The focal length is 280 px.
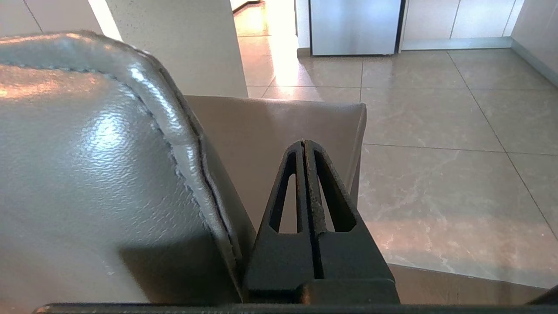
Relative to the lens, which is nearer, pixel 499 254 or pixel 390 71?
pixel 499 254

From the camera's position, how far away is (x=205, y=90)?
3.047 feet

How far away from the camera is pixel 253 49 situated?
2.453 m

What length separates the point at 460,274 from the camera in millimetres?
769

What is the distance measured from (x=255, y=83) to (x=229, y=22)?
2.854 ft

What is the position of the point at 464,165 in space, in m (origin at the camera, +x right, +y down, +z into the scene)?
(0.727, 0.026, 1.097)

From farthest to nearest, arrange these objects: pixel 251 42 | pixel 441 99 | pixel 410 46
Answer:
pixel 251 42, pixel 410 46, pixel 441 99

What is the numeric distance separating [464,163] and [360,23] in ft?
4.155

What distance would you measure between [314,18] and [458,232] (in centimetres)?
167.8

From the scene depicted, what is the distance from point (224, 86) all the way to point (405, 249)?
830 millimetres

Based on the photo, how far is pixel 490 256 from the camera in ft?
2.622

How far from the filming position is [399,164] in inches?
44.84

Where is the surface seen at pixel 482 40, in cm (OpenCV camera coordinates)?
(137.5, -80.8, 187.5)

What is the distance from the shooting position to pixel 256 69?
2072 millimetres

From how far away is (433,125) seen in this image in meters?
1.322

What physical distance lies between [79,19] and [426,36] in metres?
2.164

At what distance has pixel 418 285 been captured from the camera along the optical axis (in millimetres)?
762

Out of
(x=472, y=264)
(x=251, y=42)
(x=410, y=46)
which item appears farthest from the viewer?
(x=251, y=42)

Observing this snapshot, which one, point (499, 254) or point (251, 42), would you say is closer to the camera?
point (499, 254)

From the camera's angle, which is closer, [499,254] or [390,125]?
[499,254]

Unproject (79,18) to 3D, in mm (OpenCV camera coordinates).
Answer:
(-1088, -761, 1491)

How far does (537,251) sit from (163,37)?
119.5 cm

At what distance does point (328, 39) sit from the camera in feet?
6.694
